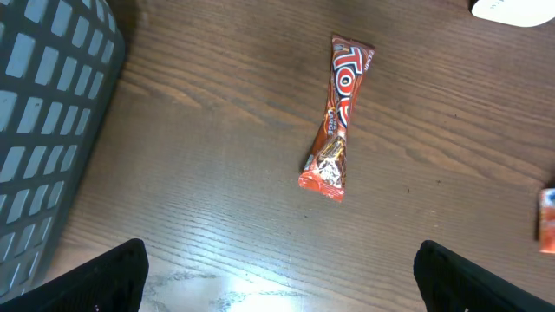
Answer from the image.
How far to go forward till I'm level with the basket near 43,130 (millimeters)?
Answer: 129 mm
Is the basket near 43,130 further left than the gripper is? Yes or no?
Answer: yes
